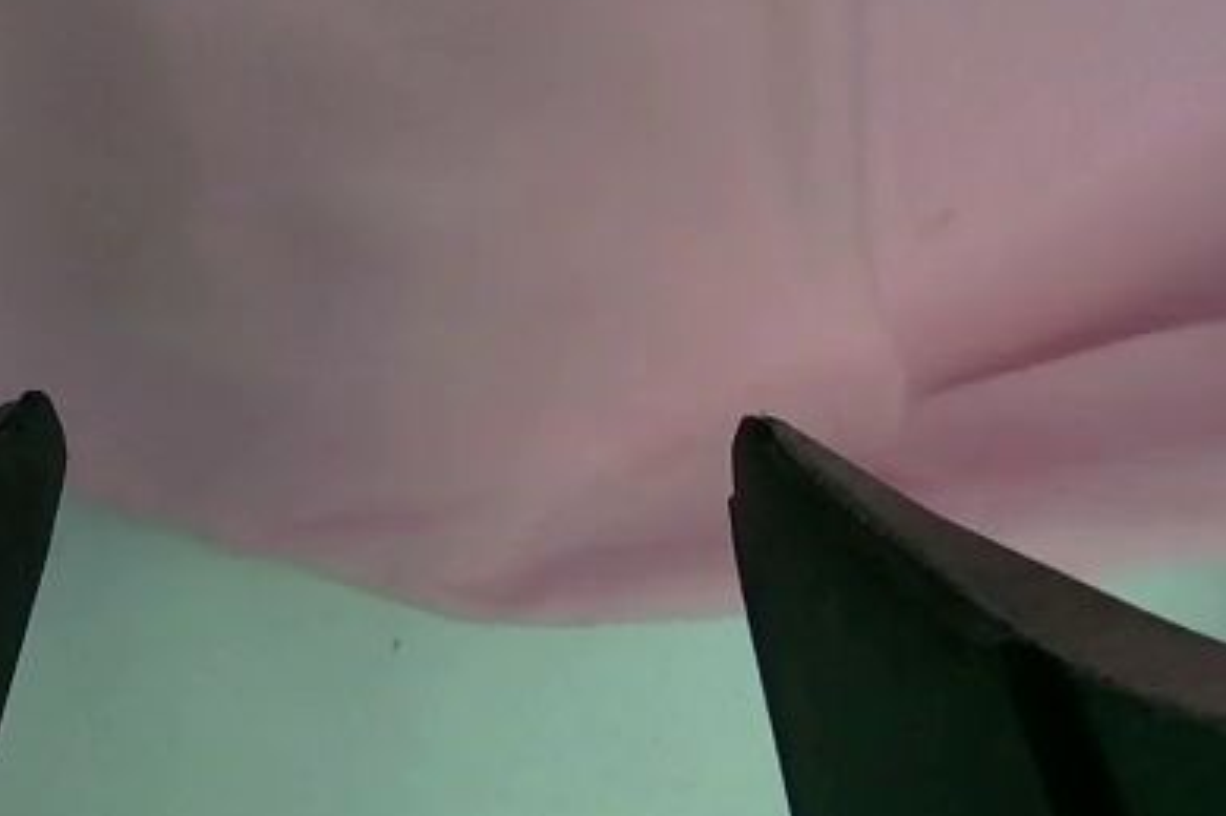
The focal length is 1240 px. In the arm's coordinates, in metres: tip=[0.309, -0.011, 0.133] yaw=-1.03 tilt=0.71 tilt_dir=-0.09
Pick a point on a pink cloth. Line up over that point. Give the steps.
Pink cloth: at (477, 14)
Spot straight below the gripper: (144, 200)
Error right in the image ≈ 0.075 m
Error up in the image ≈ 0.035 m
Image right, in the arm's axes = (cos(yaw), sin(yaw)) = (cos(-1.03), sin(-1.03)) = (0.515, -0.857)
Image up, in the arm's axes = (-sin(yaw), cos(yaw)) = (0.857, 0.515)
Move = error right * image right + error up * image up = 0.075 * (0.515, -0.857) + 0.035 * (0.857, 0.515) = (0.069, -0.046) m
Goal = tip + move = (0.309, -0.011) + (0.069, -0.046) = (0.378, -0.057) m
Distance to move = sqrt(0.069^2 + (-0.046)^2) = 0.083 m
Lined up to begin with (within 0.02 m)? 0.083 >= 0.02, so no
